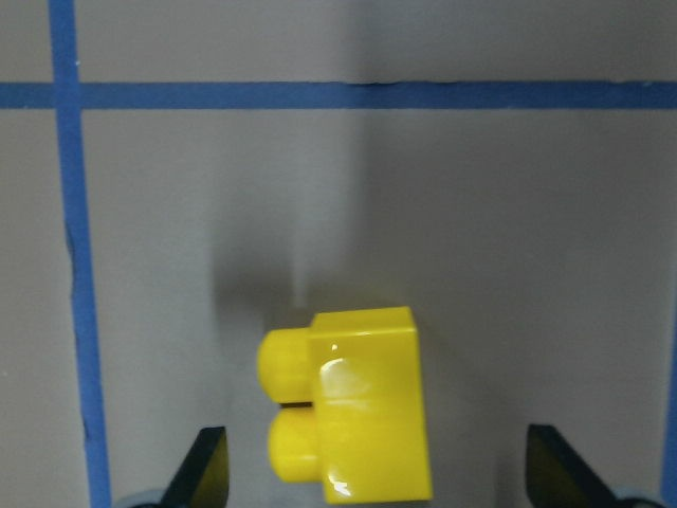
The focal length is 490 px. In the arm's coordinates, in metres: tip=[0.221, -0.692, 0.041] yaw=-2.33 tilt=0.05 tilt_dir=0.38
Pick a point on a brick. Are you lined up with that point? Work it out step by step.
Brick: pixel (355, 407)
Spot straight below the gripper: (378, 424)
Gap right in the image ≈ -0.008 m
Gap up in the image ≈ 0.007 m
Image right, in the arm's axes = (cos(yaw), sin(yaw)) = (cos(-2.33), sin(-2.33)) = (-0.688, -0.725)
Image up, in the arm's axes = (-sin(yaw), cos(yaw)) = (0.725, -0.688)
Move = gap right × image right + gap up × image up = -0.008 × (-0.688, -0.725) + 0.007 × (0.725, -0.688) = (0.011, 0.001) m
Target = tip + move = (0.221, -0.692) + (0.011, 0.001) = (0.232, -0.691) m
Length of the move = √(0.011² + 0.001²) = 0.011 m
Lined up (within 0.02 m)? 0.011 < 0.02, so yes
